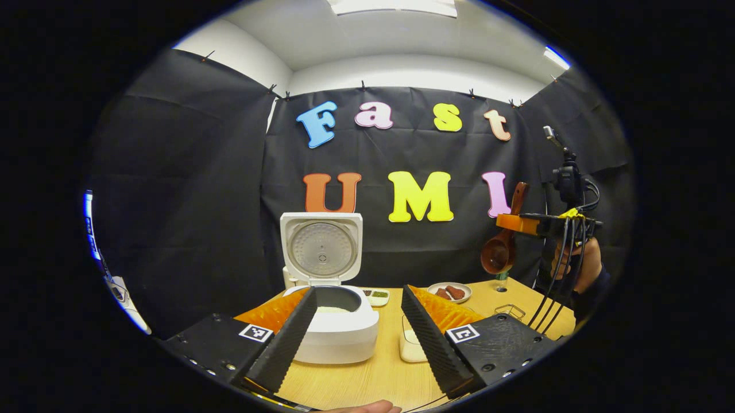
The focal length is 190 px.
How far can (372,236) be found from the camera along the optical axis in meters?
0.88

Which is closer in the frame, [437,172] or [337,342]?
[337,342]

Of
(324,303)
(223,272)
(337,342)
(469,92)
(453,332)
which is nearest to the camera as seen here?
(453,332)

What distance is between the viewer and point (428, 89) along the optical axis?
875 millimetres

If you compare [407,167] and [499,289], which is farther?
[407,167]

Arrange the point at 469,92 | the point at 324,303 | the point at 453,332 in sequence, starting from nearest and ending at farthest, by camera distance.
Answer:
the point at 453,332
the point at 324,303
the point at 469,92

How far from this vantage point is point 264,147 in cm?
92.8

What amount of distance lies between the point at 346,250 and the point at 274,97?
47.71 inches

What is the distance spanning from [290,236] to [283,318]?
423mm

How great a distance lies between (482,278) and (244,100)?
1790mm

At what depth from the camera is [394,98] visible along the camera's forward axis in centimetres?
91.5

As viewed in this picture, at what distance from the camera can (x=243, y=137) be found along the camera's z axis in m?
0.76

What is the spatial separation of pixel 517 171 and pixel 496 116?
0.42 m

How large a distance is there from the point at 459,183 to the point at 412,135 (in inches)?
15.20

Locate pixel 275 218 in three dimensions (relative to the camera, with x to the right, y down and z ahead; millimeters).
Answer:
(-488, 48, 914)

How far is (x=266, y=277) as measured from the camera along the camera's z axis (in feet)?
2.90

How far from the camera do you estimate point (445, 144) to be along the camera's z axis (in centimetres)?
86.0

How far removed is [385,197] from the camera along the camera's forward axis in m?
0.90

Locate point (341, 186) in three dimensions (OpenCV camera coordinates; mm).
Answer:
(-123, -140, 935)

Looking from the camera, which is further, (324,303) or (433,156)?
(433,156)

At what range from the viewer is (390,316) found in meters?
0.51

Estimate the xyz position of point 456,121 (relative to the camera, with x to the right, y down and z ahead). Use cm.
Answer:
(53.4, -59.0, 86.0)

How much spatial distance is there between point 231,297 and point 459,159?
1.46m
